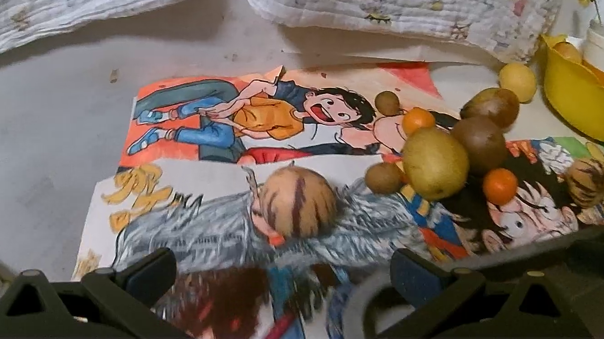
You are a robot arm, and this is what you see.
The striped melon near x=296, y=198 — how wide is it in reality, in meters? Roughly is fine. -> 0.05 m
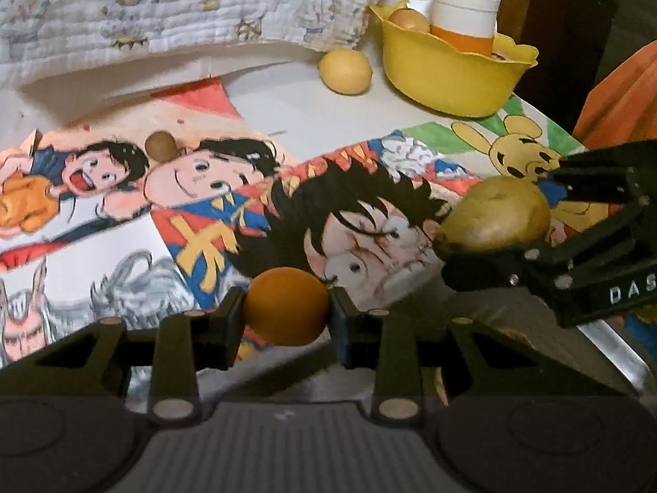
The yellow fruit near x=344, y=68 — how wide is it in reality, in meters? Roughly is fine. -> 0.06 m
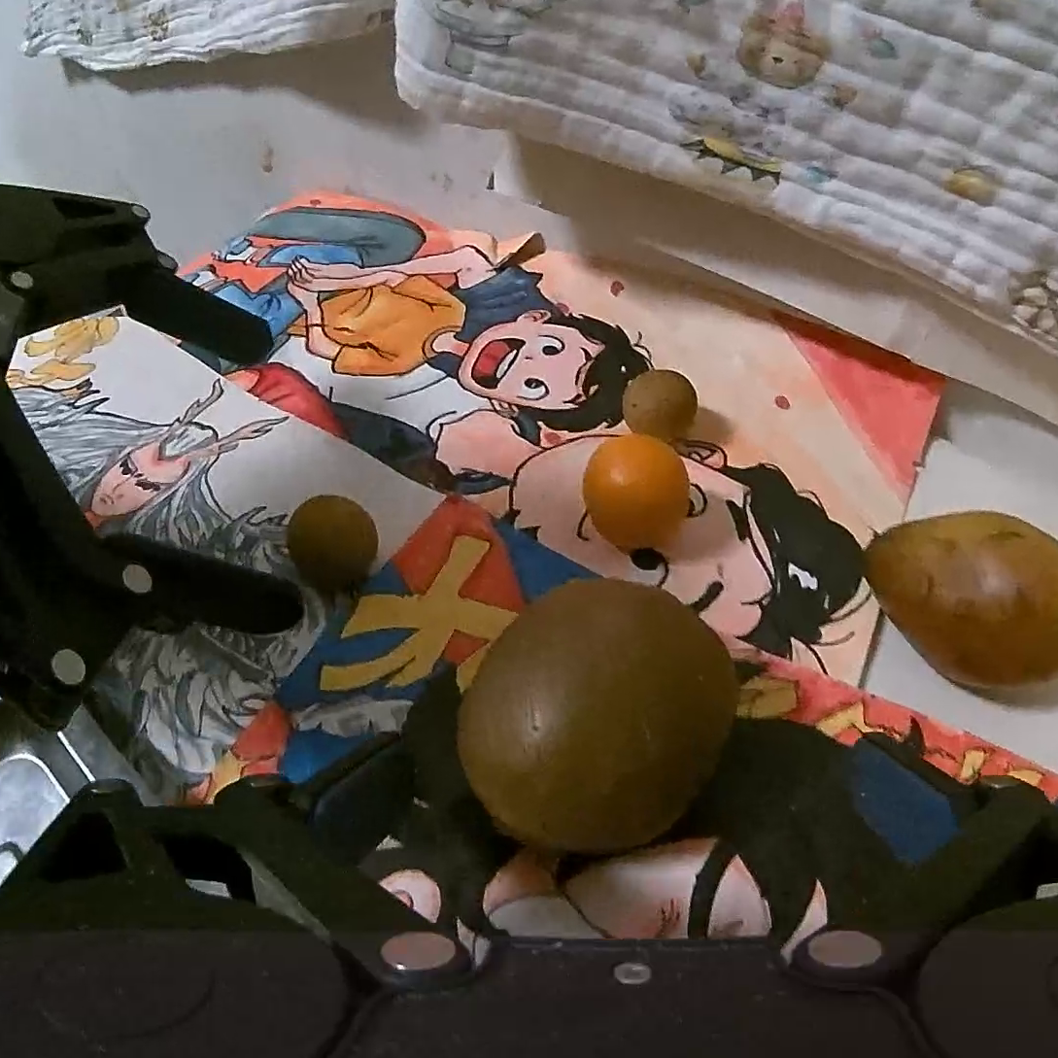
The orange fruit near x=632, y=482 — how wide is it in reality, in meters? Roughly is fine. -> 0.03 m
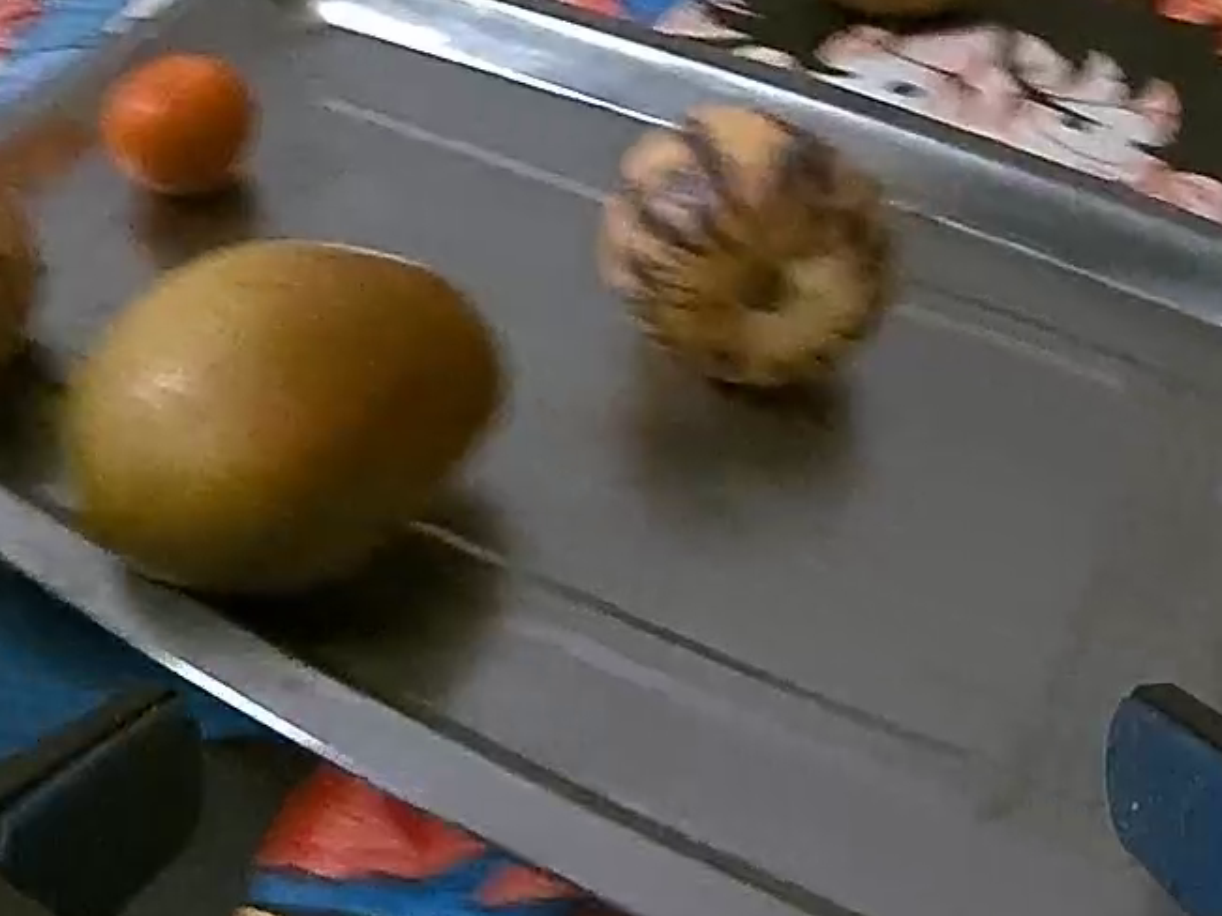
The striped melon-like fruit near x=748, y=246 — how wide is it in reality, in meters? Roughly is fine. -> 0.05 m
